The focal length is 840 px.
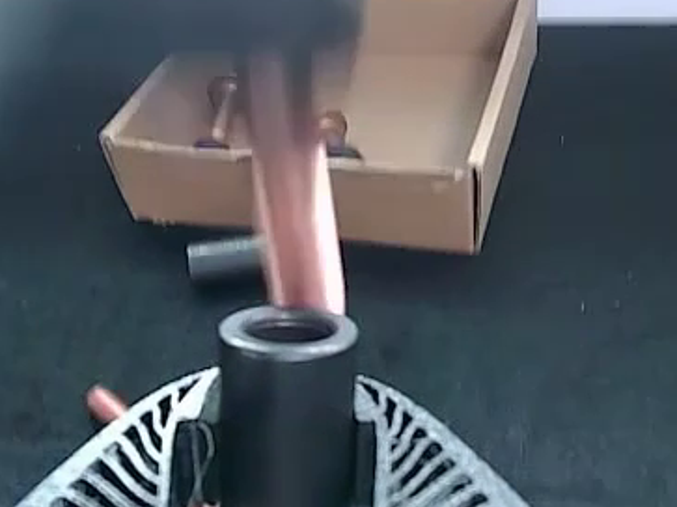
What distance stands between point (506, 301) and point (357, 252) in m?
0.064

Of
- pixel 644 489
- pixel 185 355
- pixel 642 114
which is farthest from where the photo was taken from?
pixel 642 114

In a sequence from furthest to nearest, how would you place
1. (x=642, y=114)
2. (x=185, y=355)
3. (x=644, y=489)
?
(x=642, y=114)
(x=185, y=355)
(x=644, y=489)

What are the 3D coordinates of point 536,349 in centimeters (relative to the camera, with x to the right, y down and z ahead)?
(6.6, 3.2, 28.3)

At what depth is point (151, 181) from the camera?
1.137ft

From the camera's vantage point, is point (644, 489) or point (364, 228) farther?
point (364, 228)

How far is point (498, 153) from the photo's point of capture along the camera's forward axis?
0.339m

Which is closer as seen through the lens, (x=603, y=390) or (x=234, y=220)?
(x=603, y=390)

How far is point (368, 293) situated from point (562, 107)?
0.483 ft

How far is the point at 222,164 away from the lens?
0.328m

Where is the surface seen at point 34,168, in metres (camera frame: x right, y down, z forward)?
(-0.151, -0.042, 0.417)

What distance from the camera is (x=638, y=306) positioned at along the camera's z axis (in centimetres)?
29.0

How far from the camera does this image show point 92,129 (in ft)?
1.445

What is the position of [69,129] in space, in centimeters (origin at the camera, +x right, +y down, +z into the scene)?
(-14.1, -6.5, 44.3)

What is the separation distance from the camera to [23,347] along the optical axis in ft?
1.047

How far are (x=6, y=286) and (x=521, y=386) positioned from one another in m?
0.214

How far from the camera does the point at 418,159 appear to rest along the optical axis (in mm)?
375

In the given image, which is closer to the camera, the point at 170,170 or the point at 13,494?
the point at 13,494

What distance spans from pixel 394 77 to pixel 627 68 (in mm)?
113

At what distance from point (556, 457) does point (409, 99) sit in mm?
216

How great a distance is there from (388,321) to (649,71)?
0.657ft

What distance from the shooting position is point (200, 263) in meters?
0.321

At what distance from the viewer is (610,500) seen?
0.236 m
